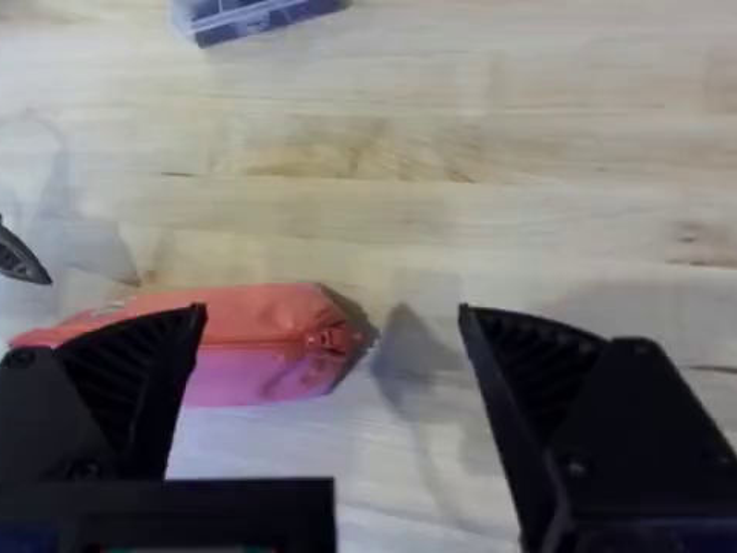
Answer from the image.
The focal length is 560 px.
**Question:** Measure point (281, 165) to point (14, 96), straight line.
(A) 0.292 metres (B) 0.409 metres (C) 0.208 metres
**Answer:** A

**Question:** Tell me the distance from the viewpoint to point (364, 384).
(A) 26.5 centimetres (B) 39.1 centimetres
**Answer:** B

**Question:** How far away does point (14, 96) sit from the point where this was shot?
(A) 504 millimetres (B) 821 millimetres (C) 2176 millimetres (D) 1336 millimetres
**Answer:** A

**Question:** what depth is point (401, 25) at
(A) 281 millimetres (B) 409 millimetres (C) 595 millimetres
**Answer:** B

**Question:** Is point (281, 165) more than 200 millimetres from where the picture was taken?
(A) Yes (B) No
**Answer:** A

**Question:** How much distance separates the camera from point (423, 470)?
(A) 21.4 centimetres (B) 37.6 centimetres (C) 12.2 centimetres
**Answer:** B

